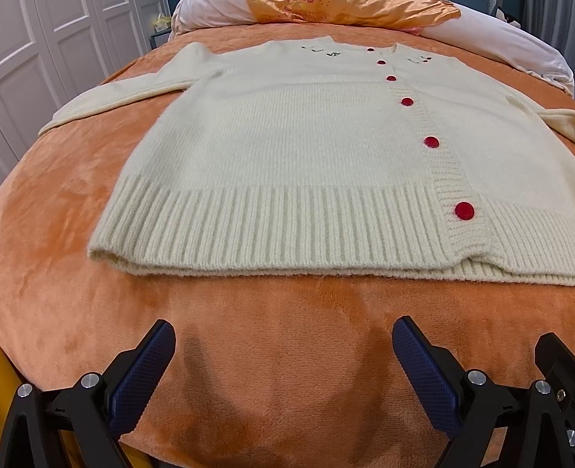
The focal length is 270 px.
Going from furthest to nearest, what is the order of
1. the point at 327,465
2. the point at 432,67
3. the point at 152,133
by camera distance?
1. the point at 432,67
2. the point at 152,133
3. the point at 327,465

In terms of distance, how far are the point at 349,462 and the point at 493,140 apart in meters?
0.28

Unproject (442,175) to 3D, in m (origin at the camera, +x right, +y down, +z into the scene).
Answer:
(0.104, -0.040, 0.158)

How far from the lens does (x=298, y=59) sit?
362mm

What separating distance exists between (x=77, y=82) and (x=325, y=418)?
61.29 inches

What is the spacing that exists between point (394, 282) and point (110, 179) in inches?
9.42

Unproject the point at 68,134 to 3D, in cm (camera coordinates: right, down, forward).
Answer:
(-34.3, -16.1, 30.3)

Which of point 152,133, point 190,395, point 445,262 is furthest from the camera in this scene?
point 152,133

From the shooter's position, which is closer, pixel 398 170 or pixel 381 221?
pixel 381 221

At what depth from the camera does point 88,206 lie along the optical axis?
0.600 ft

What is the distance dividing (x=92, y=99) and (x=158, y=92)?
0.17m

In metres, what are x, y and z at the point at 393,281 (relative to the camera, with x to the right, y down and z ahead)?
(0.055, 0.024, 0.132)

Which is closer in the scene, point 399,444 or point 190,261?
point 399,444

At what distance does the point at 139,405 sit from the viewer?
0.220 feet

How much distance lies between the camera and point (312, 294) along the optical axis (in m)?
0.13

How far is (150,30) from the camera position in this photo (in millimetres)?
1313

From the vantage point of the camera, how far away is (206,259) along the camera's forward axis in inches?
5.25

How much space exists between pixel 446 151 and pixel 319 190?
4.29 inches

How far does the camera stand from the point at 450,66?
1.194 feet

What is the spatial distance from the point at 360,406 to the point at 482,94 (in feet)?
1.40

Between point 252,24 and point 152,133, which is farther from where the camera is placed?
point 252,24

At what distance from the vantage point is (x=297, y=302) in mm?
128

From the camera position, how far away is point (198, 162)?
0.19 m
